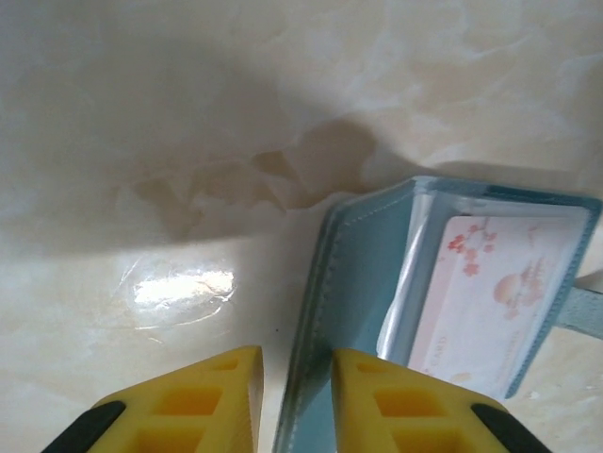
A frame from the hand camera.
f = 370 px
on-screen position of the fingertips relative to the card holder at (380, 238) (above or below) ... below
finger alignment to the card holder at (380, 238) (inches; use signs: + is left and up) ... (-1, 1)
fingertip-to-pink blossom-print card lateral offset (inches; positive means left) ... -3
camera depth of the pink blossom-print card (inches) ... 5
